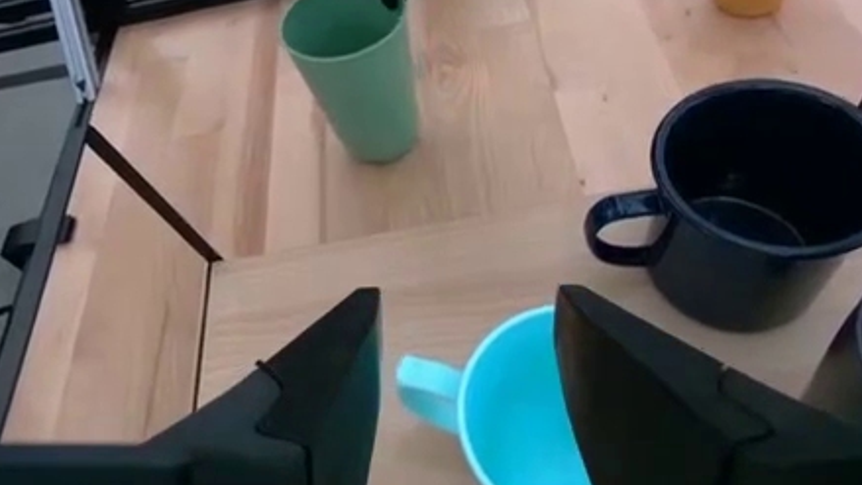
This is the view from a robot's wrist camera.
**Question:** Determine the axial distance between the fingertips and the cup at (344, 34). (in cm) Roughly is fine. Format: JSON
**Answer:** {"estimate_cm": 37}

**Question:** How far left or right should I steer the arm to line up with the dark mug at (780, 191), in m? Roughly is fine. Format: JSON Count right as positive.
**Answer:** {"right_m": 0.19}

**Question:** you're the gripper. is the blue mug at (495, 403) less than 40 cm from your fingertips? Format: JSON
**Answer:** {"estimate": true}

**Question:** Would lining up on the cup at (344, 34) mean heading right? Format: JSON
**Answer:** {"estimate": false}

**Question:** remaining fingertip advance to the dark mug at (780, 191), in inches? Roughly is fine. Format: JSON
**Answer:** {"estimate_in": 9}

